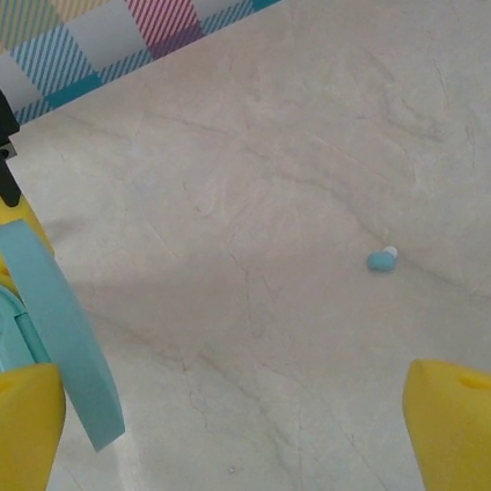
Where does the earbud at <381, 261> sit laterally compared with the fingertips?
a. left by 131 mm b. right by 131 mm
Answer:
b
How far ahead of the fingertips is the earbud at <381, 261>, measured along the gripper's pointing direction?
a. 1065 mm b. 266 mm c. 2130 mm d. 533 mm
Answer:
b
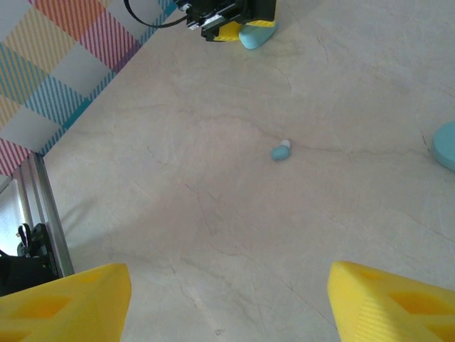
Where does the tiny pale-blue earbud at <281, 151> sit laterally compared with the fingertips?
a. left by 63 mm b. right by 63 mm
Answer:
b
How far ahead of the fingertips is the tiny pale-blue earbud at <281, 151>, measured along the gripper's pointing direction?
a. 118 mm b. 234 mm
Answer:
b
